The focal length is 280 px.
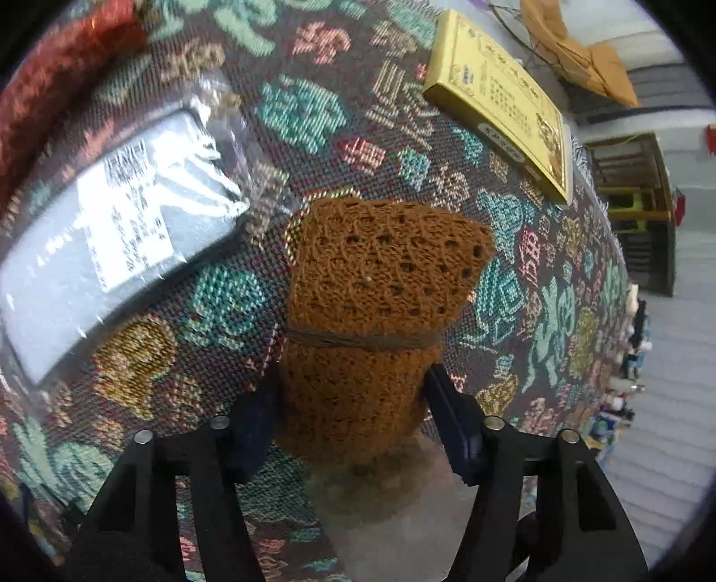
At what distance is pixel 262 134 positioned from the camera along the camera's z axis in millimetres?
85

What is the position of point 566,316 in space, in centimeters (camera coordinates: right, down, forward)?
(17.8, 1.6, 18.4)

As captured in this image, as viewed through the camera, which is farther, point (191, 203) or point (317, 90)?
point (317, 90)

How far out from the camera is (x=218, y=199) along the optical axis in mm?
75

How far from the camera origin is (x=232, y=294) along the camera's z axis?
0.088 meters

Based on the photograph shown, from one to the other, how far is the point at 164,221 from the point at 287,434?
0.088 metres

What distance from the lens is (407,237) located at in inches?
3.36

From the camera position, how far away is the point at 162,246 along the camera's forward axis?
2.67 inches

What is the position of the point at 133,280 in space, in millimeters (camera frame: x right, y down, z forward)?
(-68, -5, 65)

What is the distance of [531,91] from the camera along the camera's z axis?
12.5 cm

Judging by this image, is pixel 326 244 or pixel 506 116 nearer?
pixel 326 244

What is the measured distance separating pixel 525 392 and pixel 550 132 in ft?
0.630

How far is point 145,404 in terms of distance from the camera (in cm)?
7.6

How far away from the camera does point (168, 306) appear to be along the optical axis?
0.259 ft

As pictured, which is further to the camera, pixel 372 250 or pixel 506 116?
pixel 506 116

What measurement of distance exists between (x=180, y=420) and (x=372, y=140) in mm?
136

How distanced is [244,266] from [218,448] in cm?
5.9
